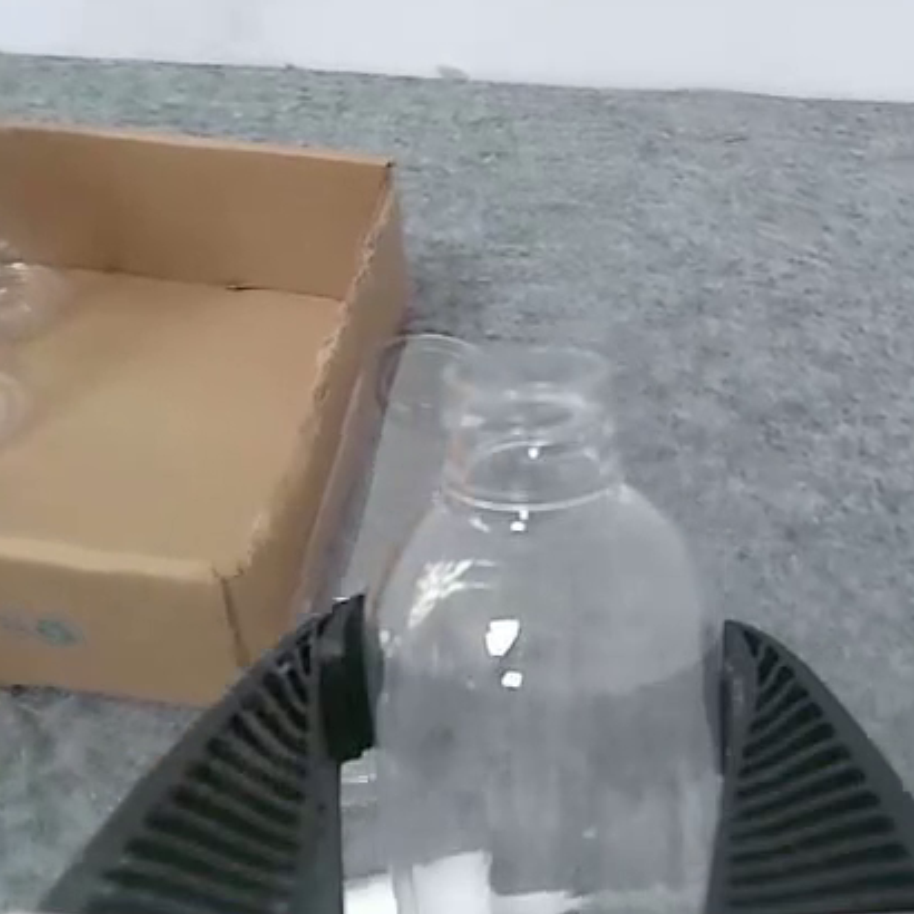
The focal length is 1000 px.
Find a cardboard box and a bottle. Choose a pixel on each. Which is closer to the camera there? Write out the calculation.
Cardboard box: pixel (168, 422), depth ≈ 29.2 cm
Bottle: pixel (549, 759), depth ≈ 12.1 cm
Depths: 12.1 < 29.2
Closer: bottle
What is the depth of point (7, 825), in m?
0.21
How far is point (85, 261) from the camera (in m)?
0.33
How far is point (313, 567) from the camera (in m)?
0.24
